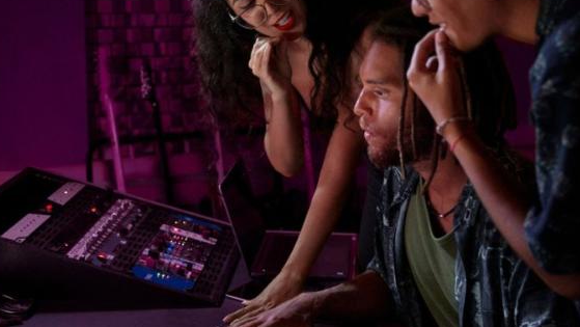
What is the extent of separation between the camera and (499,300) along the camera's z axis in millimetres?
1388

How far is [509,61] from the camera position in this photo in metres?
4.95

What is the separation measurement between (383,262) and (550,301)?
19.0 inches

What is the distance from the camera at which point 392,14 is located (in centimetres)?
176

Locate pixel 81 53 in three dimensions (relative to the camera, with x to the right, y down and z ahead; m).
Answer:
(-1.11, -0.59, 4.28)

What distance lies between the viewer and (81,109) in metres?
4.35

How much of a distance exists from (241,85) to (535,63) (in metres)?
1.39

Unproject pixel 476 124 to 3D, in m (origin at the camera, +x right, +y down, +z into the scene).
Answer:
(0.37, -0.08, 1.56)

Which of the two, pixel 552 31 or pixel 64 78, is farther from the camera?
pixel 64 78

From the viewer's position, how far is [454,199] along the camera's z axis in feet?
5.19

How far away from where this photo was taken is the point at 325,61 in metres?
2.00

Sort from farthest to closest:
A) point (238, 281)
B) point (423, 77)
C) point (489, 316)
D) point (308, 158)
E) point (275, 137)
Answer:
point (308, 158) > point (275, 137) > point (238, 281) > point (489, 316) > point (423, 77)

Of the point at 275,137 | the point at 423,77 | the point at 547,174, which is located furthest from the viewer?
the point at 275,137

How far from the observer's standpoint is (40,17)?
4.19 m

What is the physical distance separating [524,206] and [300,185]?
147 inches

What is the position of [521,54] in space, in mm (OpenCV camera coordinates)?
(1458, -686, 4950)

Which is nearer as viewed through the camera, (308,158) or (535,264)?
(535,264)

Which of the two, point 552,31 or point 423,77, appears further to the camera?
point 423,77

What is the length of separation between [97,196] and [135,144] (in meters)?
2.59

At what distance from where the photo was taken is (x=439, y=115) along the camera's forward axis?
114 centimetres

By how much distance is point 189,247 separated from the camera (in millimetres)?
1827

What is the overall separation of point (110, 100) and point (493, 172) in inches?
131

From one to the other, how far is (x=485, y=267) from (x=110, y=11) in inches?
131
